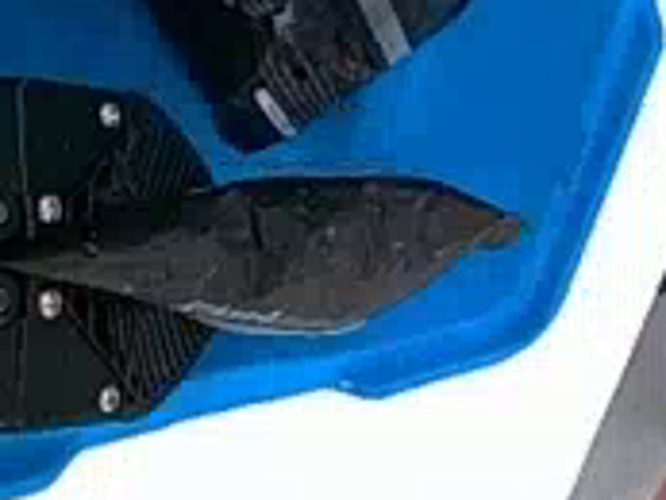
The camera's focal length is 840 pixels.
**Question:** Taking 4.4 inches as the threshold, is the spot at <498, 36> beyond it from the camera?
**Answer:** yes

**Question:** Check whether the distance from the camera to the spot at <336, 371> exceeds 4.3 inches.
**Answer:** yes

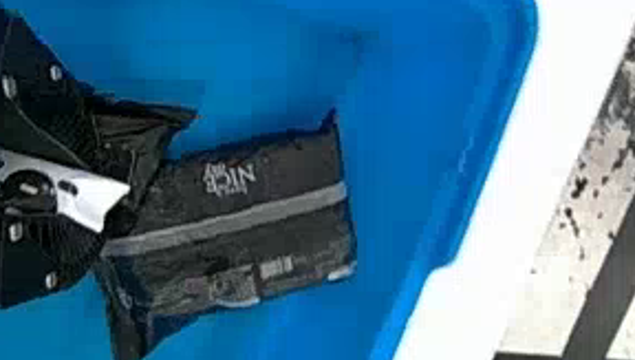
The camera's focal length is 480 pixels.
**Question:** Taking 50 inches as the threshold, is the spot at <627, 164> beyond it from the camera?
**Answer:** yes

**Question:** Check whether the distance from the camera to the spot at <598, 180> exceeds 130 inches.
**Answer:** no

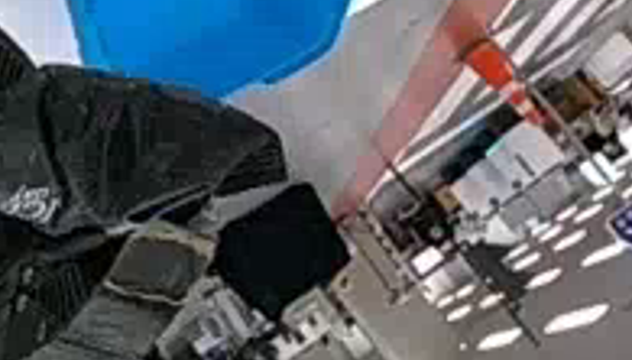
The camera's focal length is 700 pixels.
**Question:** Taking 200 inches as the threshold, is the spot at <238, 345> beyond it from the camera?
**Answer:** yes

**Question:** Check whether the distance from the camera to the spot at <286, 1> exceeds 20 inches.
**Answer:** yes

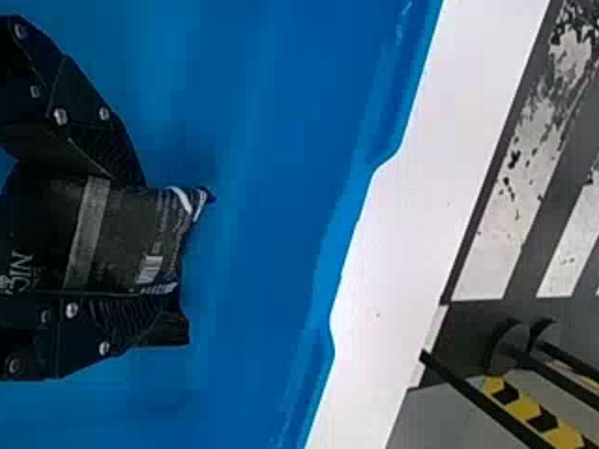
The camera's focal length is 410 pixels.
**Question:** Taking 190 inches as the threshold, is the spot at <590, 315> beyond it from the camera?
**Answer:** no

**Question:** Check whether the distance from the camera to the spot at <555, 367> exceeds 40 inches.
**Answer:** yes

